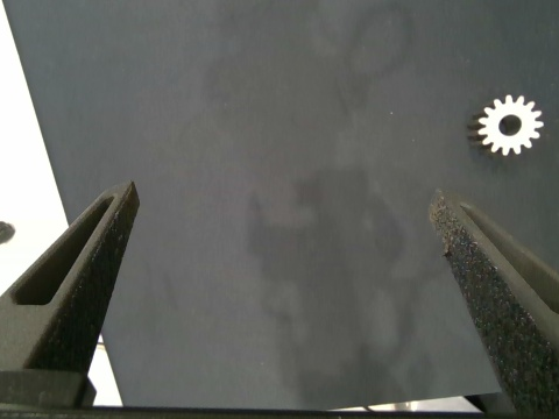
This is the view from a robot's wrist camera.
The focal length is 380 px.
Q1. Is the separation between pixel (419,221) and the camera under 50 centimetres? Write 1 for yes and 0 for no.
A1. 1

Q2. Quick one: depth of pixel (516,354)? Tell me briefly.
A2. Somewhere near 8.6 centimetres.

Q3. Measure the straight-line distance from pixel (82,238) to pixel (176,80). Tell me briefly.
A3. Best guess: 27.3 centimetres.

